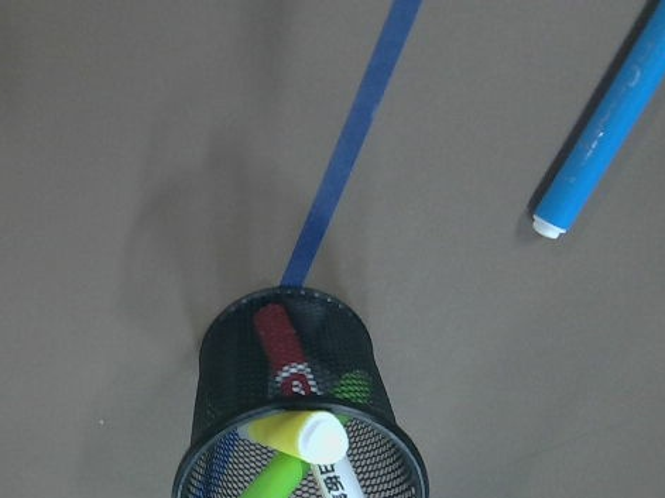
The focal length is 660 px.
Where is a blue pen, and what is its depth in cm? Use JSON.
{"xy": [636, 83], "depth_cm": 24.5}
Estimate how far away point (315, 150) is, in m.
0.26
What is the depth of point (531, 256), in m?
0.29
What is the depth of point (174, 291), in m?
0.29
